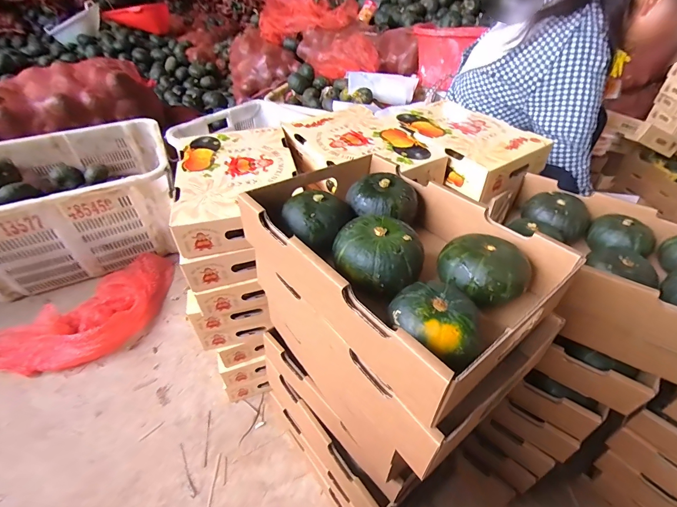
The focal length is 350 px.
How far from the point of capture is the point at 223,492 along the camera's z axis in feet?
2.443

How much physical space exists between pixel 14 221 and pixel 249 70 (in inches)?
54.41

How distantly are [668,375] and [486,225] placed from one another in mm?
318

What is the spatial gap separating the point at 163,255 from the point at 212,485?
2.405ft

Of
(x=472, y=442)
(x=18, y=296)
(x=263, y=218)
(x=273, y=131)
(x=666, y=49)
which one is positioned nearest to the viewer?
(x=263, y=218)

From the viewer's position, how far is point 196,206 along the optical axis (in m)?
0.573

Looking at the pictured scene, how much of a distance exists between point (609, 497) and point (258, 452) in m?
0.710

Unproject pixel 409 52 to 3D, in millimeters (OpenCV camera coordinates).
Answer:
(330, -935, 1591)

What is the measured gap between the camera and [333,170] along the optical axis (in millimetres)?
486

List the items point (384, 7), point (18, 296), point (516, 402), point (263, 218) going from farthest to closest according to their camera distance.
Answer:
point (384, 7) > point (18, 296) > point (516, 402) > point (263, 218)

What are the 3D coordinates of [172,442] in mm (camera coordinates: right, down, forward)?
(-379, 429, 804)

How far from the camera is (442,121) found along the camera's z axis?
2.590ft

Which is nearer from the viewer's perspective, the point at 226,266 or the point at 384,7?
the point at 226,266

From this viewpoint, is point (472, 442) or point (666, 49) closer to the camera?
point (472, 442)

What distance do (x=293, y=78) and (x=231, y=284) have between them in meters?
1.230

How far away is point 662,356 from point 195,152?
80.2 cm

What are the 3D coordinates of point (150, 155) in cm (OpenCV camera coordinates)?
(-72.1, -38.0, 133.3)

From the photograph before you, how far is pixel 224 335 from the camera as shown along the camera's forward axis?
742mm

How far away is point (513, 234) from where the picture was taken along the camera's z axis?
382 millimetres

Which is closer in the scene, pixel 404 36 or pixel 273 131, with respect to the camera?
pixel 273 131

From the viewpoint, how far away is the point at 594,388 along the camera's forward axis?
482 millimetres

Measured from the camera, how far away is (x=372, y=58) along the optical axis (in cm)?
160.8

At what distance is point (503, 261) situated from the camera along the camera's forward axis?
13.18 inches
